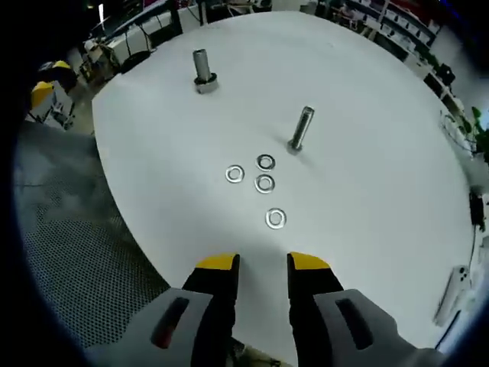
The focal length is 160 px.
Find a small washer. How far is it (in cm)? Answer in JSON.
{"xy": [276, 218], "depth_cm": 14.7}
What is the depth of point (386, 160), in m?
0.172
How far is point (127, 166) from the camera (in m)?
0.165
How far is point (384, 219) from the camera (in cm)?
14.5
